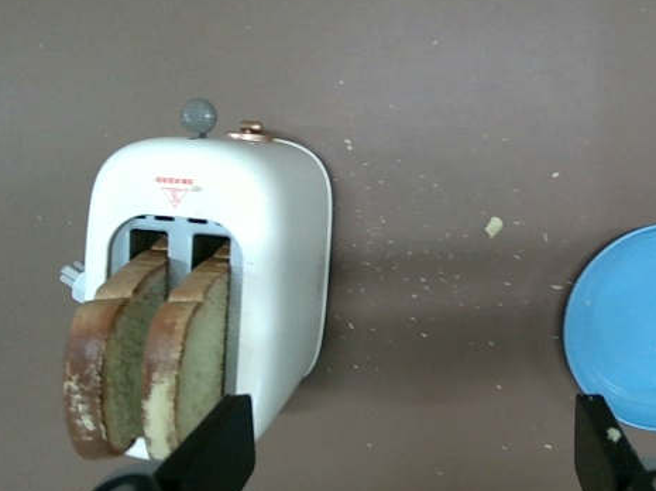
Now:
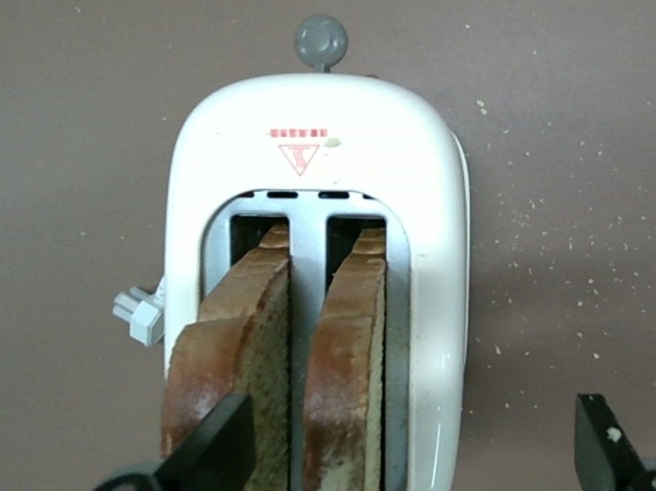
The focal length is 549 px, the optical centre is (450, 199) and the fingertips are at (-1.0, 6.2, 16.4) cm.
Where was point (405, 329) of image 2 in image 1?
[238, 308]
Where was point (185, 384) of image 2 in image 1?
[79, 335]
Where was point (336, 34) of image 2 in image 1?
[208, 112]
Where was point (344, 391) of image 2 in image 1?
[168, 343]
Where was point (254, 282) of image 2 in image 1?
[134, 276]
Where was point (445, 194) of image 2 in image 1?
[269, 225]
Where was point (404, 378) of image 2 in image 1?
[236, 339]
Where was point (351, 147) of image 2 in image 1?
[209, 192]
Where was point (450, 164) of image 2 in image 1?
[276, 206]
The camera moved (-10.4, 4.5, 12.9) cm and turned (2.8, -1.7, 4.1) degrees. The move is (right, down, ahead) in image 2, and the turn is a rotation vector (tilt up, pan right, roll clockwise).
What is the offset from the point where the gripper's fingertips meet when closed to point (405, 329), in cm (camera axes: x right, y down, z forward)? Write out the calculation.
Match in image 1: (238, 308)
Lens distortion: small
With the camera's turn undone = (238, 308) rotated by (-2.8, 1.7, -4.1) degrees = (263, 349)
Parallax in x = 263 - 405 = -142 px
Pixels from centre = 263 - 450 = -187 px
Depth = (focal length · move right - pixels from centre · move ahead) / parallax = (549 · (-10.4) - (-187) · 12.9) / (-142) = (-5709.6 - (-2412.3)) / (-142) = -3297.3 / (-142) = 23.2 cm
Right of the camera = (x - centre x) · depth / focal length = (405 - 450) · 23.2 / 549 = -1.9 cm
Down from the camera = (y - centre y) · depth / focal length = (329 - 199) · 23.2 / 549 = 5.5 cm
Offset = (right, down, depth) - fingertips = (-1.9, 5.5, 23.2) - (-1.0, 6.2, 16.4) = (-0.9, -0.7, 6.8) cm
Between the fingers? no
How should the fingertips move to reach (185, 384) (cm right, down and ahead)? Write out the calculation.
Match in image 1: (79, 335)
Lens distortion: small
With the camera's turn undone = (79, 335) rotated by (-2.8, 1.7, -4.1) degrees = (109, 387)
Parallax in x = 109 - 185 = -76 px
Pixels from centre = 109 - 450 = -341 px
Depth = (focal length · move right - pixels from centre · move ahead) / parallax = (549 · (-10.4) - (-341) · 12.9) / (-76) = (-5709.6 - (-4398.9)) / (-76) = -1310.7 / (-76) = 17.2 cm
Right of the camera = (x - centre x) · depth / focal length = (185 - 450) · 17.2 / 549 = -8.3 cm
Down from the camera = (y - centre y) · depth / focal length = (384 - 199) · 17.2 / 549 = 5.8 cm
Offset = (right, down, depth) - fingertips = (-8.3, 5.8, 17.2) - (-1.0, 6.2, 16.4) = (-7.3, -0.4, 0.8) cm
Between the fingers? no
